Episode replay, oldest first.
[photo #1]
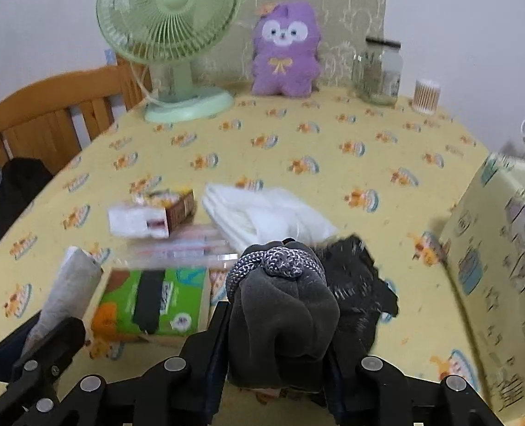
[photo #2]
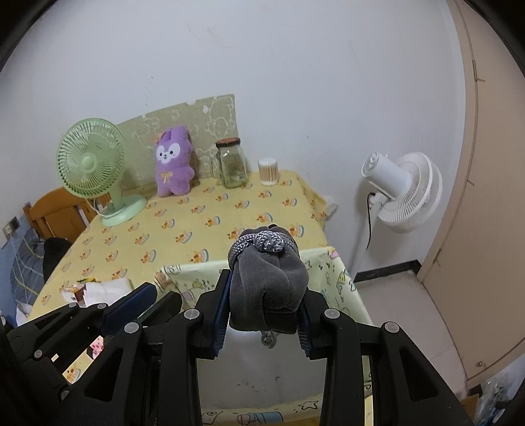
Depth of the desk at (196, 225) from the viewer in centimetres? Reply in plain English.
44.2 cm from the camera.

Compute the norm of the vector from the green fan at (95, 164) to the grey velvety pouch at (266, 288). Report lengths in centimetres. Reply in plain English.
Close to 52.7 cm.

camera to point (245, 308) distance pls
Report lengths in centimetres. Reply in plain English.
Its depth is about 8.6 cm.

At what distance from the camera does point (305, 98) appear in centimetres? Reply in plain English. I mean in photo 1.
53.4 cm from the camera.

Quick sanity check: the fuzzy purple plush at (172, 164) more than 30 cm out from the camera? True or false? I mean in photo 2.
true

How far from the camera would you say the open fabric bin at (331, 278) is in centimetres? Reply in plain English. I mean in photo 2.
About 19.6 cm from the camera.

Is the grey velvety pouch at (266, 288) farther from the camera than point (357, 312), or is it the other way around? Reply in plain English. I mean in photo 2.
Point (357, 312), it's more distant.

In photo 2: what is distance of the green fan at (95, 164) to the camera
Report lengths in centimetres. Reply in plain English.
36.0 cm.

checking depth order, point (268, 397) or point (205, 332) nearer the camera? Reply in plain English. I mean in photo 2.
Point (205, 332), by the look of it.

